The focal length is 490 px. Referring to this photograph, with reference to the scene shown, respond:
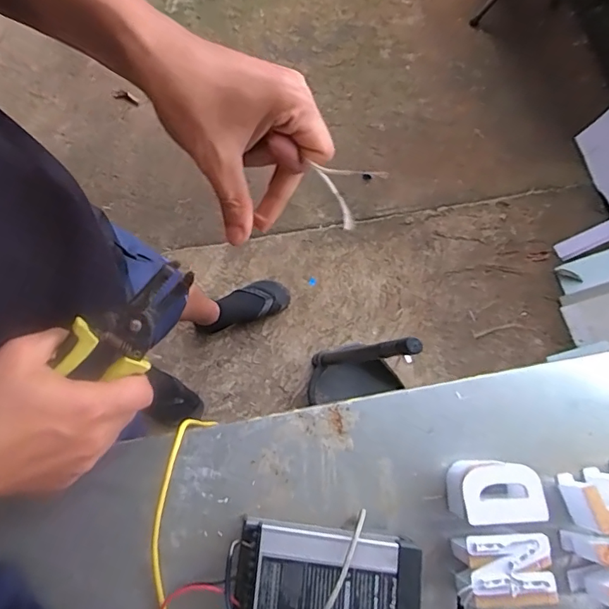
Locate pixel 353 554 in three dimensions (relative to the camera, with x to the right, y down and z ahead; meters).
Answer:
(0.045, 0.247, 0.501)

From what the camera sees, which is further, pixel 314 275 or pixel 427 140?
pixel 427 140

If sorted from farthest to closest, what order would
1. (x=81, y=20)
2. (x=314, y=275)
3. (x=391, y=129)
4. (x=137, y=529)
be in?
(x=391, y=129)
(x=314, y=275)
(x=137, y=529)
(x=81, y=20)

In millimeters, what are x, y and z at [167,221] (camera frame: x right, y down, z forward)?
(-441, -267, 1507)

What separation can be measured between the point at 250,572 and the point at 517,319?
1189 mm

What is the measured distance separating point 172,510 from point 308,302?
0.900m

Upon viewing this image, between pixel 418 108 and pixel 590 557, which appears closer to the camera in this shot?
pixel 590 557

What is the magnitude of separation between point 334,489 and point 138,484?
8.63 inches

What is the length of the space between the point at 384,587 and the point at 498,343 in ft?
3.534

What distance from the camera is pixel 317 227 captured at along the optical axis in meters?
1.448

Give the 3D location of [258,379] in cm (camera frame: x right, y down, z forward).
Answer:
(-13.0, 20.1, 132.7)

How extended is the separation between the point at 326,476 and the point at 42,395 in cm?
36.3

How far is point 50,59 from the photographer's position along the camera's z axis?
137.8 centimetres

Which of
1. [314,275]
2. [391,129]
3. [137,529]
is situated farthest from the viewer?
[391,129]

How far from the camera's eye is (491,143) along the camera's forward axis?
1621 millimetres

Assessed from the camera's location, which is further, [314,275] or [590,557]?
[314,275]

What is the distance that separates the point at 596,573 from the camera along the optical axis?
567 millimetres

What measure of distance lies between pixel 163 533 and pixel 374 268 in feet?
3.494

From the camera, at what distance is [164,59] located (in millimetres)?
265

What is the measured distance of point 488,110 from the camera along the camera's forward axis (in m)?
1.641

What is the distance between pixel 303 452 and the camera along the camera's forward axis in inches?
22.07

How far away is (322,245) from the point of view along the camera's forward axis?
1435 mm

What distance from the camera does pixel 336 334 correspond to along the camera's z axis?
138.7 centimetres
